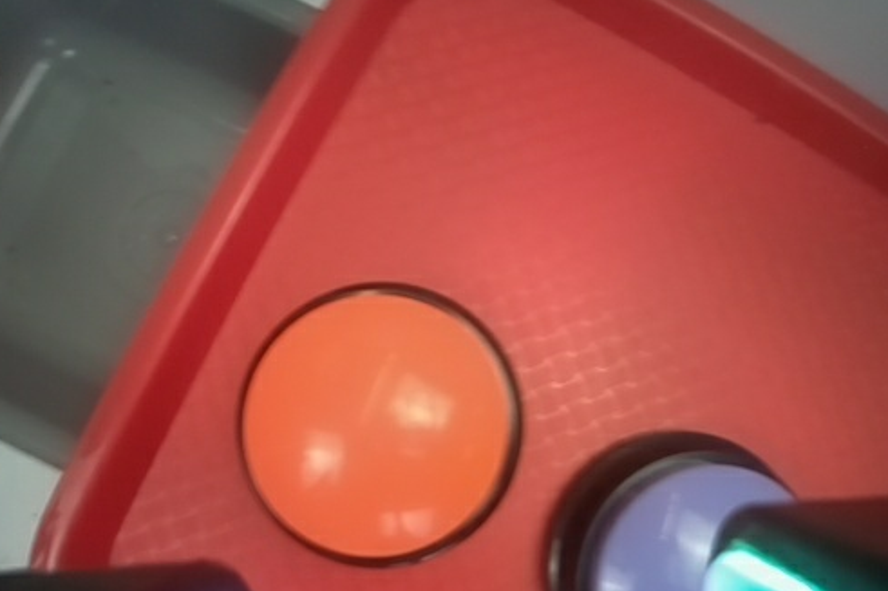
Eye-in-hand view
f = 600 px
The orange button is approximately 73 mm in width.
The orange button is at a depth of 156 mm.
